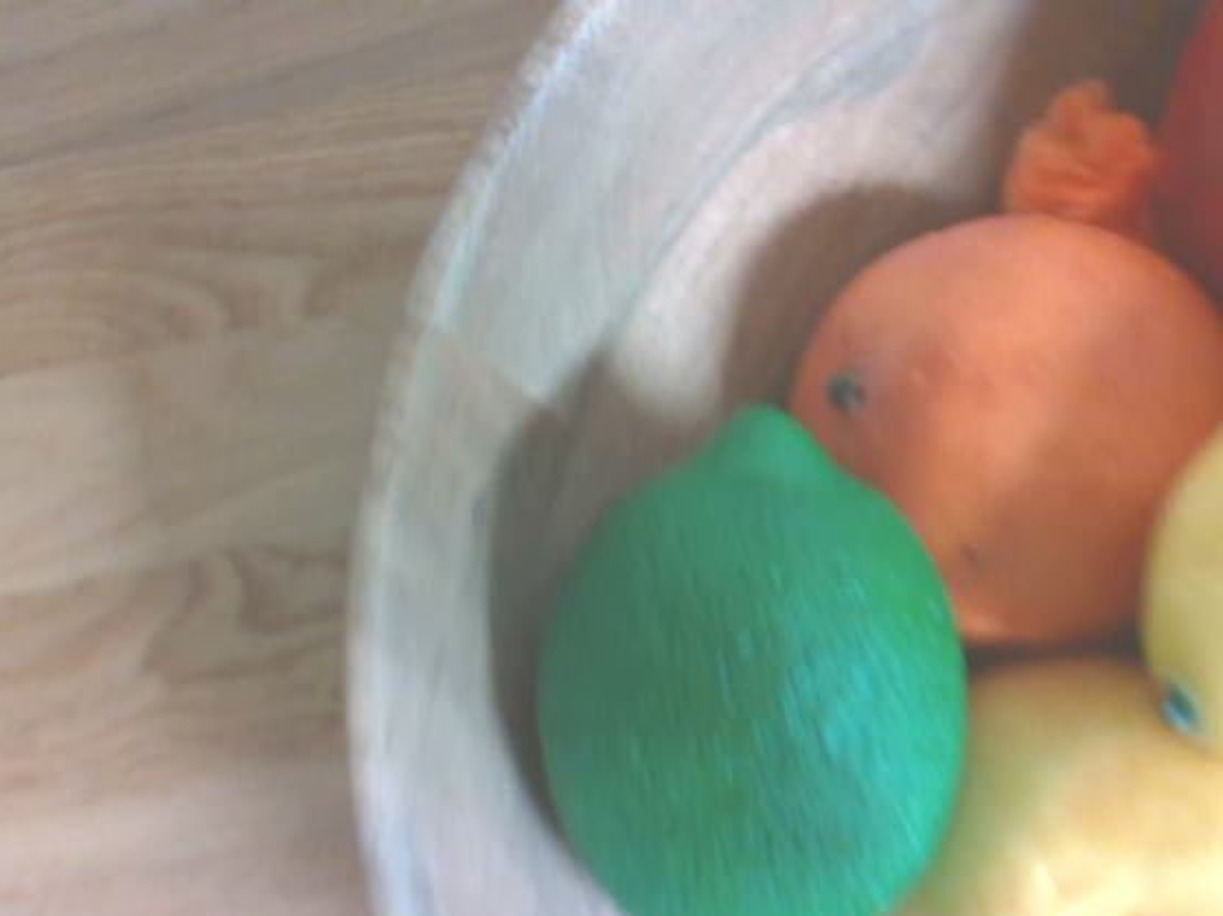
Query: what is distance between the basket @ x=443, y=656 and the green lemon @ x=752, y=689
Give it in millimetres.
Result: 47 millimetres
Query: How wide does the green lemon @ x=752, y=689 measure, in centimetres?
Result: 7.1 centimetres
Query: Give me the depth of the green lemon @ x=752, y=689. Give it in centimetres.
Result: 19.2 centimetres
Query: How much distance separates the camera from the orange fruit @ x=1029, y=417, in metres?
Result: 0.212 metres
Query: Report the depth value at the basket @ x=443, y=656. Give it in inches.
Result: 8.0 inches
